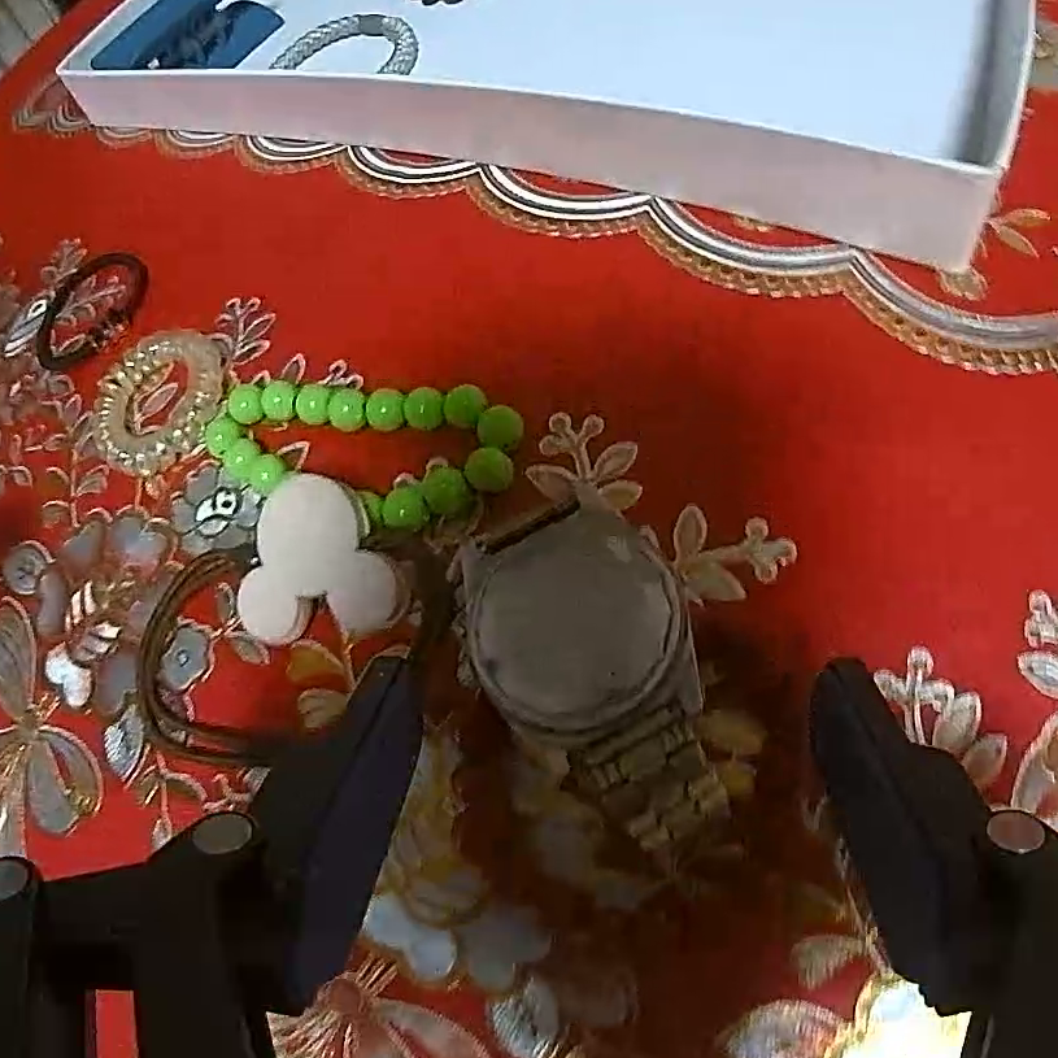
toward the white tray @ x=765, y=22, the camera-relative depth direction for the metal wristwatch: farther
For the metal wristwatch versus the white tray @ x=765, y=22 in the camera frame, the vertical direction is down.
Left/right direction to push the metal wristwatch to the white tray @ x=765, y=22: right.
